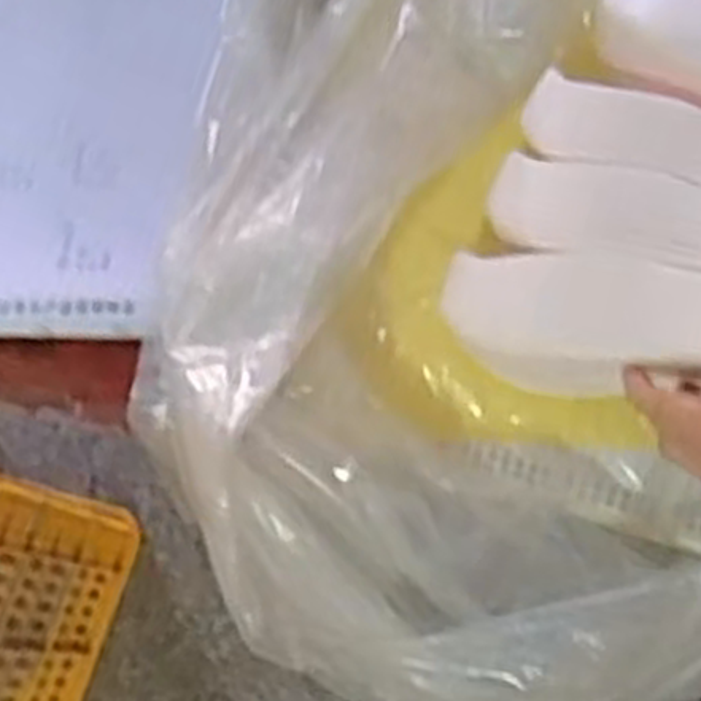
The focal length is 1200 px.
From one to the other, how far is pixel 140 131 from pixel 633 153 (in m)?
0.326

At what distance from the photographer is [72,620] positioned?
153.6 centimetres

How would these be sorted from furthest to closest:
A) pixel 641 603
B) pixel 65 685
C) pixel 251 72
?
pixel 65 685 → pixel 251 72 → pixel 641 603

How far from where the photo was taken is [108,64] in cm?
79.1

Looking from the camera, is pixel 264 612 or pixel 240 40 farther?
pixel 240 40

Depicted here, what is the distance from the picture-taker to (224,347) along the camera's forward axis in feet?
1.961

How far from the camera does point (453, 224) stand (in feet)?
2.307

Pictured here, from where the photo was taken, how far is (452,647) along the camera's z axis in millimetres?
588

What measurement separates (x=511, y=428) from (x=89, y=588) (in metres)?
0.990

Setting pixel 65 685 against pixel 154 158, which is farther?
pixel 65 685

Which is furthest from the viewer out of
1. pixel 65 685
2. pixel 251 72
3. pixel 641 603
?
pixel 65 685

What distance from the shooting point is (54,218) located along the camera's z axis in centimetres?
76.2

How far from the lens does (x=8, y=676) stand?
142.3 centimetres

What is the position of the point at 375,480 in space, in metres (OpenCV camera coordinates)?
(0.014, 0.064, 0.617)

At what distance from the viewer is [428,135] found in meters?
0.634

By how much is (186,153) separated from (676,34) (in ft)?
1.006

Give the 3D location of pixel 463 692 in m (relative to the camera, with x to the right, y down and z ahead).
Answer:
(0.056, 0.162, 0.595)

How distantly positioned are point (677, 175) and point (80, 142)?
388mm

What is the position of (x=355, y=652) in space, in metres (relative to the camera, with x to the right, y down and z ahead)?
(0.005, 0.142, 0.600)

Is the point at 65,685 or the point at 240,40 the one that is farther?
the point at 65,685

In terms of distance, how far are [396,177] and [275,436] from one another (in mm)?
146

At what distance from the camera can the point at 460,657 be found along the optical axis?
58.9 centimetres

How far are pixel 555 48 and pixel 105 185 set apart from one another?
29.1cm
